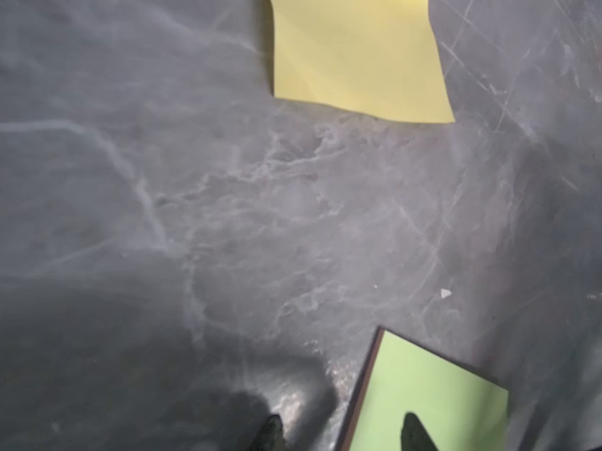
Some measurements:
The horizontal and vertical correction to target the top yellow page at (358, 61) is 0.00 m to the right and 0.09 m up.
